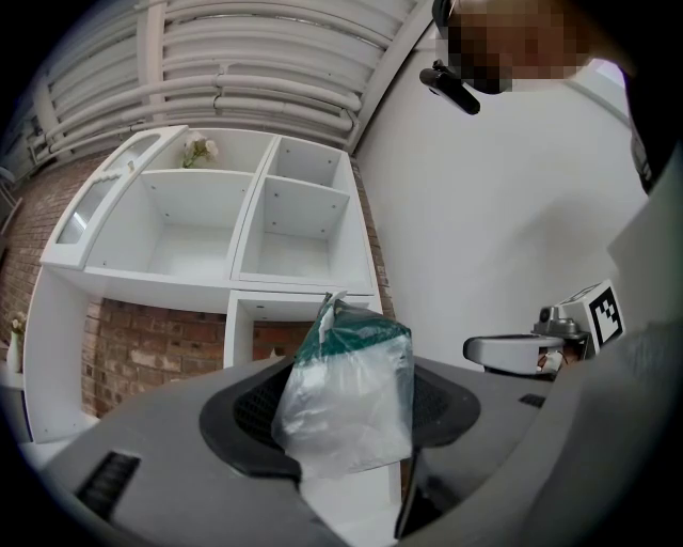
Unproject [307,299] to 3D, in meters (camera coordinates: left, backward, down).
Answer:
(0.061, -0.289, 0.050)

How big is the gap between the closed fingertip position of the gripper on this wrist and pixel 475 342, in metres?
0.13

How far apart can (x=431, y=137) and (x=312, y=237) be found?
71.9 centimetres

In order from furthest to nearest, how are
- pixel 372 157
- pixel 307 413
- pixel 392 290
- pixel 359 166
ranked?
pixel 359 166 > pixel 372 157 > pixel 392 290 > pixel 307 413

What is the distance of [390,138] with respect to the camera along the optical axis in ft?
2.75

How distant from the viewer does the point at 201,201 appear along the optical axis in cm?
39.3

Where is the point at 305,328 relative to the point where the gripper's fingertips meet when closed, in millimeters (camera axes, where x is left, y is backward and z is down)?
(135, -440, 148)

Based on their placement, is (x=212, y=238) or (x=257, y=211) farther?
(x=212, y=238)

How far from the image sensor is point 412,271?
65.6 centimetres

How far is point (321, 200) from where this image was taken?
18.87 inches

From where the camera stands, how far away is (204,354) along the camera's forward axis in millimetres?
396

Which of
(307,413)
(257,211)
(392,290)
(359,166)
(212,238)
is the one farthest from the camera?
(359,166)

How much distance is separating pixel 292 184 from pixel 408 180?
1.930 ft

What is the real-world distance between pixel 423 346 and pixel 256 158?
103.6 cm

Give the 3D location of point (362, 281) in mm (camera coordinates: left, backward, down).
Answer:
(-49, -374, 22)

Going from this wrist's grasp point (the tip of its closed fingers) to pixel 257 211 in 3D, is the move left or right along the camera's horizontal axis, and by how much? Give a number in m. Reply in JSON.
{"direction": "left", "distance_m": 0.215}

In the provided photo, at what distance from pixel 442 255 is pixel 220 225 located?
82.6 cm

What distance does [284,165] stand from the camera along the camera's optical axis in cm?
60.9

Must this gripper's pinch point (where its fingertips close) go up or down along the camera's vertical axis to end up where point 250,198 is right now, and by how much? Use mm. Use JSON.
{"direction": "up", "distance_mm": 230}

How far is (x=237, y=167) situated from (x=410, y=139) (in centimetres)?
87.2

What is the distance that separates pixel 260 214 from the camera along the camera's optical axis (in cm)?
41.6

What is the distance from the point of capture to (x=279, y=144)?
487 millimetres

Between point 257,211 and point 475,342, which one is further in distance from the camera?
point 257,211

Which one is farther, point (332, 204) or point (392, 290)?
point (392, 290)

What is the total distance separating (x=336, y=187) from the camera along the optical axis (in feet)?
2.02

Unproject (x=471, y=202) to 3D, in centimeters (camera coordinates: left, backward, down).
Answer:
(-43.0, -42.4, -23.1)

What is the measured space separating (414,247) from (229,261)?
0.66 m
